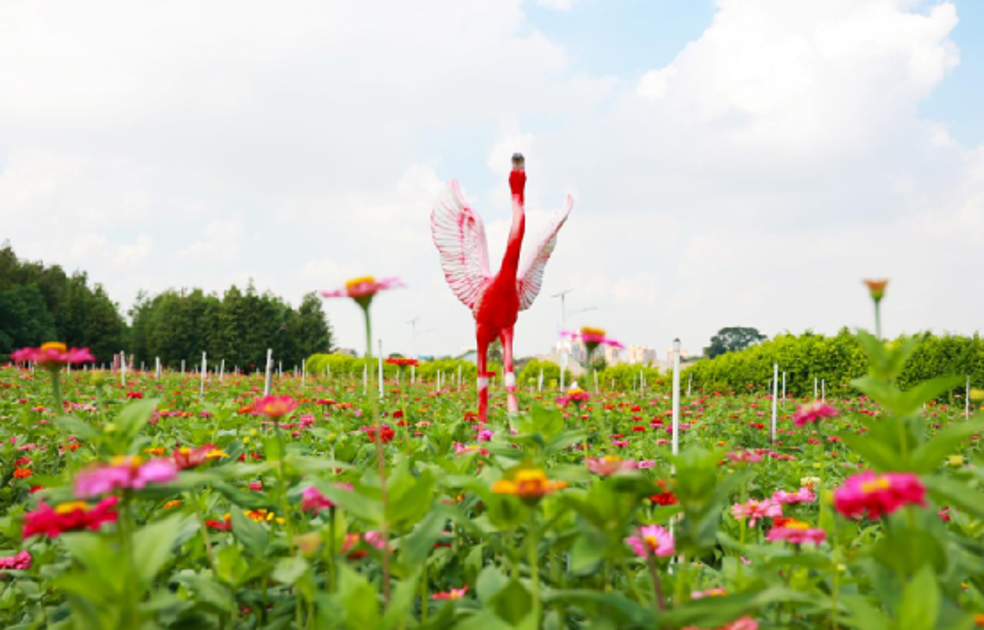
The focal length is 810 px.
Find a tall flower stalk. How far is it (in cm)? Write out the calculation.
Location: (365, 301)
Opposite edges: (365, 276), (387, 604)
Apparent size = sqrt((387 - 365)^2 + (604 - 276)^2) = 329 px
Physical size: about 30.2 cm
Distance = focal length * physical size / apparent size = 810 * 30.2 / 329 = 74.4 cm
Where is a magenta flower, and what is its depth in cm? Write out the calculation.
Location: (123, 476)
Opposite edges: (73, 484), (177, 467)
Apparent size = sqrt((177 - 73)^2 + (484 - 467)^2) = 105 px
Physical size: about 8.4 cm
Distance = focal length * physical size / apparent size = 810 * 8.4 / 105 = 64.8 cm
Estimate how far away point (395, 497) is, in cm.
72.1
